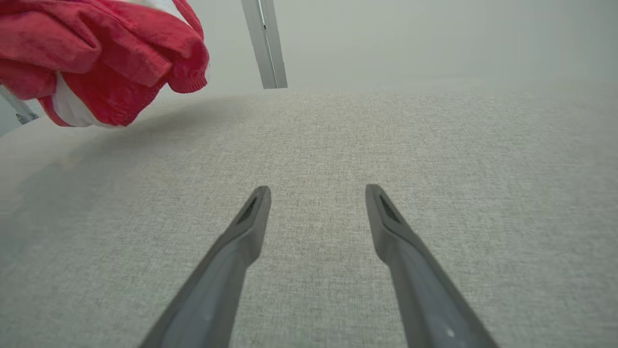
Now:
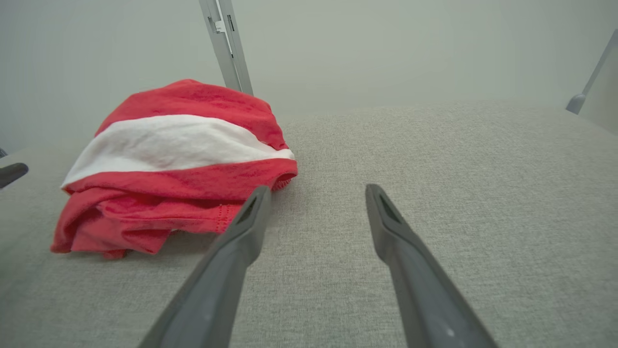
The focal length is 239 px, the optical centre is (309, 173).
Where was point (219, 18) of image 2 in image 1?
out of view
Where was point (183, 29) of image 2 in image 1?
out of view
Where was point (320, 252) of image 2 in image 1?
[378, 262]
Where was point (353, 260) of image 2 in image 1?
hidden
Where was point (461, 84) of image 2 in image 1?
[525, 61]
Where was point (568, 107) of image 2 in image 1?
out of view
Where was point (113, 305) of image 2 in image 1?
[120, 304]
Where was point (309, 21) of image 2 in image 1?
out of view
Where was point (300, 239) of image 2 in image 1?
[349, 241]
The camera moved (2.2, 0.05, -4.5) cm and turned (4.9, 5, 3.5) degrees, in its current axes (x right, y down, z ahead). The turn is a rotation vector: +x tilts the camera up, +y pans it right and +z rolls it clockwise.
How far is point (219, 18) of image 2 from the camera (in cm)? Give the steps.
Match in image 1: out of view, so can't triangulate
Depth ≈ 57.1 cm
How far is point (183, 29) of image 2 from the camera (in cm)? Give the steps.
Match in image 1: out of view, so can't triangulate
Depth ≈ 58.8 cm
